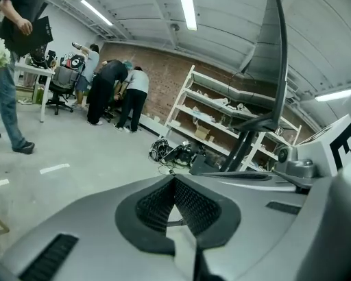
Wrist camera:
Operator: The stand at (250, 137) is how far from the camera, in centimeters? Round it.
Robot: I'd estimate 64 cm.
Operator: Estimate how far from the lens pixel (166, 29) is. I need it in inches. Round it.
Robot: Roughly 66 in.
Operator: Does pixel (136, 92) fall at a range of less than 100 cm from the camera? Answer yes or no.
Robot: No
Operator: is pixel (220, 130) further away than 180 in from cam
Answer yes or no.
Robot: No
